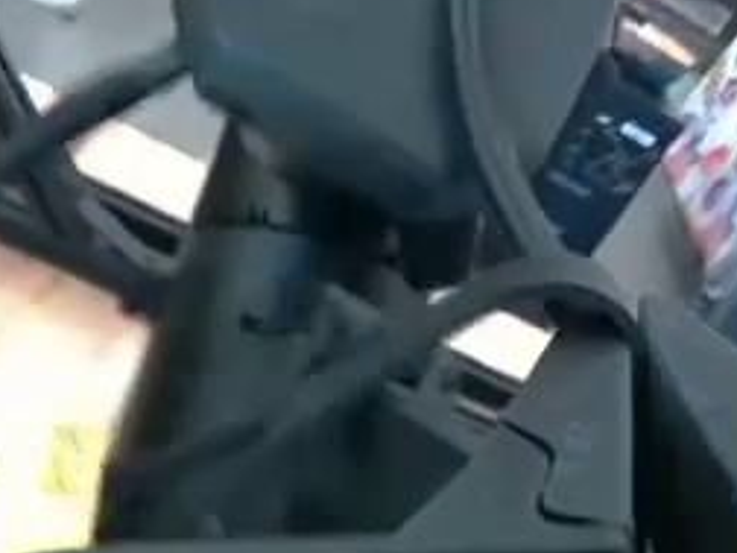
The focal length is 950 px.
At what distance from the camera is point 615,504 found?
63mm

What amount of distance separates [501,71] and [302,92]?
2.8cm

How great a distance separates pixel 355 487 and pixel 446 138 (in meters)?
0.076

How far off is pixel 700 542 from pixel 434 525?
26 millimetres

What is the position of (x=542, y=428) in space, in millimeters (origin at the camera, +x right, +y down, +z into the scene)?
(14, 12, 73)

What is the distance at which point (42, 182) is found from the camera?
1.854 ft

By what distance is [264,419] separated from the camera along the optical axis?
0.590ft

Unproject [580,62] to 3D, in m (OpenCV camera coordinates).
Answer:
(0.031, -0.031, 0.135)

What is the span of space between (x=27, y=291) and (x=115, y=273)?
0.047 meters

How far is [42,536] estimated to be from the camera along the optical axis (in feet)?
0.425

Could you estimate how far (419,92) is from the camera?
12.7 cm

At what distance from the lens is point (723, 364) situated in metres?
0.083

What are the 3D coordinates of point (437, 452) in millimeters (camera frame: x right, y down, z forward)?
(12, 30, 167)

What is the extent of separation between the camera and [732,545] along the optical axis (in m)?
0.066

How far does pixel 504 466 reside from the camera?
68 millimetres

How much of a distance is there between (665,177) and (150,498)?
11.437 ft

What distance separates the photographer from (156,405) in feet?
0.625
